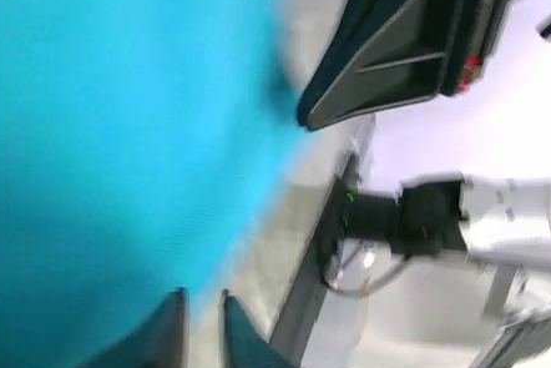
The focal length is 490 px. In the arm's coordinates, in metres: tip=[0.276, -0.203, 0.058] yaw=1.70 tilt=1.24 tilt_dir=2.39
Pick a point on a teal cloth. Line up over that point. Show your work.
Teal cloth: at (62, 130)
Where the gripper would land: (85, 284)
Offset right in the image: about -0.008 m
Offset up in the image: about 0.052 m
Image right, in the arm's axes = (cos(yaw), sin(yaw)) = (cos(1.70), sin(1.70)) = (-0.129, 0.992)
Image up, in the arm's axes = (-sin(yaw), cos(yaw)) = (-0.992, -0.129)
Move = offset right * image right + offset up * image up = -0.008 * (-0.129, 0.992) + 0.052 * (-0.992, -0.129) = (-0.051, -0.015) m
Goal = tip + move = (0.276, -0.203) + (-0.051, -0.015) = (0.225, -0.218) m
Distance to move = sqrt((-0.051)^2 + (-0.015)^2) = 0.053 m
Lined up before moving (within 0.02 m)? 0.053 >= 0.02, so no
